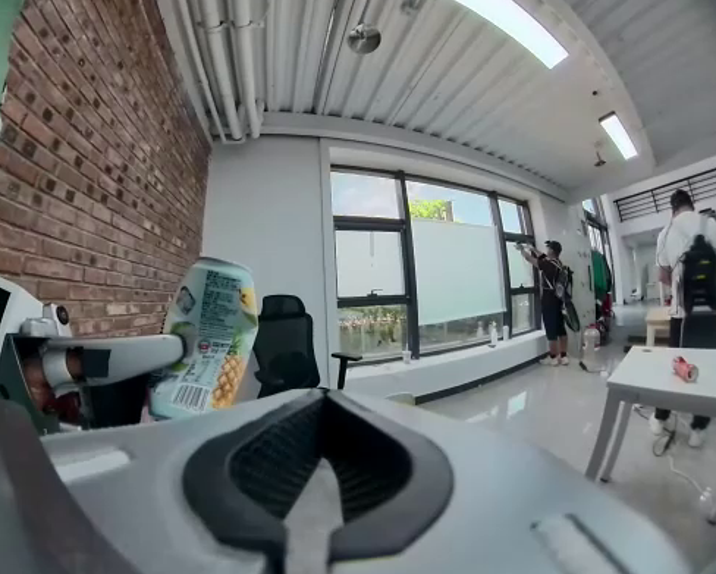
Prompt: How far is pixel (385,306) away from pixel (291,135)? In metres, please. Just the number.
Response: 1.99

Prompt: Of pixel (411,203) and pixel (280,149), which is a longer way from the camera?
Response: pixel (411,203)

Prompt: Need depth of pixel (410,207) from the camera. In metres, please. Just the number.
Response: 2.58

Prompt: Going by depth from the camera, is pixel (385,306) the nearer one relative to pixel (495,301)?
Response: Yes.

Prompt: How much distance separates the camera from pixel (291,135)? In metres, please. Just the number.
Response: 1.83

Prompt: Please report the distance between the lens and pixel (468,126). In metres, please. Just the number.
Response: 2.06

